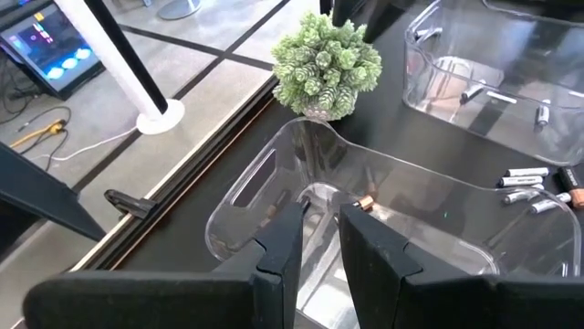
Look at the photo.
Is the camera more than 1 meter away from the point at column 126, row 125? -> yes
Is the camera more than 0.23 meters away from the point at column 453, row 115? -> yes
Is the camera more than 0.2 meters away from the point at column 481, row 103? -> yes
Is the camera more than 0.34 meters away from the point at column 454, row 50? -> yes
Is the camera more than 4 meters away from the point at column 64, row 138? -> no
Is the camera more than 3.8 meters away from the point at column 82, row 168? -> no
